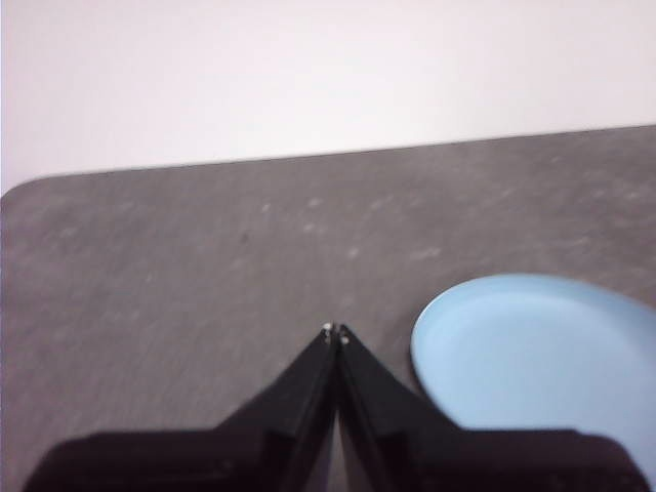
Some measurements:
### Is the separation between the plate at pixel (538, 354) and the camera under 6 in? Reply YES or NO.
NO

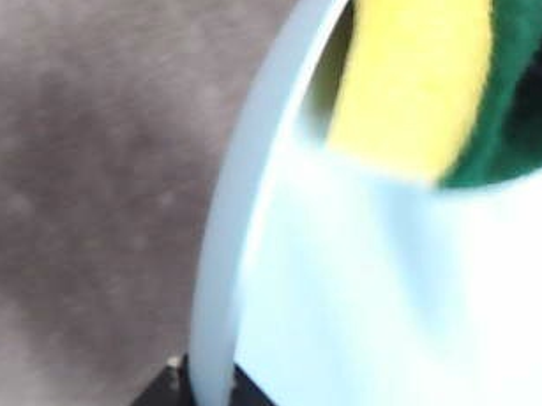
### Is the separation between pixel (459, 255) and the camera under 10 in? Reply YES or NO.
YES

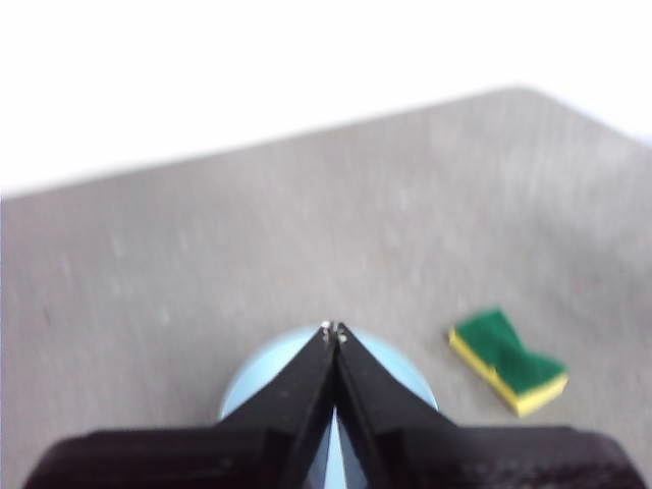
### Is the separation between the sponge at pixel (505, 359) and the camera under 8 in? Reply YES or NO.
NO

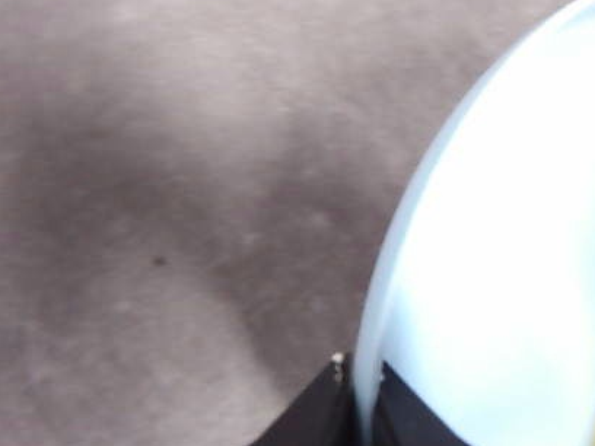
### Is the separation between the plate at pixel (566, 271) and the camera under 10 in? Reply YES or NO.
YES

